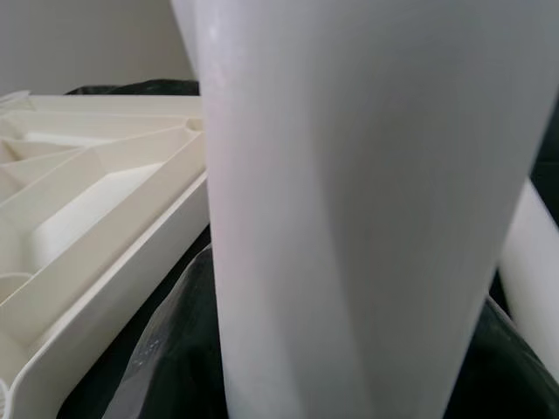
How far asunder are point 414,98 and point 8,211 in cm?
32.5

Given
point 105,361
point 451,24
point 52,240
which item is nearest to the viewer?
point 451,24

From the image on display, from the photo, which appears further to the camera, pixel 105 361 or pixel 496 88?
pixel 105 361

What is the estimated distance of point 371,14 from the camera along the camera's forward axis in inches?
1.61

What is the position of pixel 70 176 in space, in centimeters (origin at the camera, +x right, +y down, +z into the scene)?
(-18.2, -2.3, 30.5)

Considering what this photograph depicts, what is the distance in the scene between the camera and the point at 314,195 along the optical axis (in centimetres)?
4.9

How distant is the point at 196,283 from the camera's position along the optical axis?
0.221 ft

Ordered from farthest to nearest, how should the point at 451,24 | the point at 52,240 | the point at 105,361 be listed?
the point at 52,240 > the point at 105,361 > the point at 451,24

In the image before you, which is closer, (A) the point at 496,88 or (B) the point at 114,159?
(A) the point at 496,88

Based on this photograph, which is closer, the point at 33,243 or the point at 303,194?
the point at 303,194

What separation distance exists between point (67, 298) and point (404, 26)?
0.210m

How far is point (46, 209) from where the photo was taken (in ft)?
0.936

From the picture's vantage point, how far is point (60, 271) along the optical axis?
0.194 meters

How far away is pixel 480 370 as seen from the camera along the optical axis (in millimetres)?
62

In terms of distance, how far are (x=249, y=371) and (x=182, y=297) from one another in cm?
1.8

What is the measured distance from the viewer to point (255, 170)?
2.03 inches

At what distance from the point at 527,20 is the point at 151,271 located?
7.57 inches

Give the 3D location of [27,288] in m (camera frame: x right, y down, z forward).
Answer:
(-0.131, 0.045, 0.182)

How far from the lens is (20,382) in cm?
14.1

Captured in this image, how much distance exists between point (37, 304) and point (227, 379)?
0.554 feet

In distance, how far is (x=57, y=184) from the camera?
0.977 ft

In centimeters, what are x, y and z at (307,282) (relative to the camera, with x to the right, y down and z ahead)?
(0.4, 1.2, 5.4)

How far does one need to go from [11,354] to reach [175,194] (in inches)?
5.21
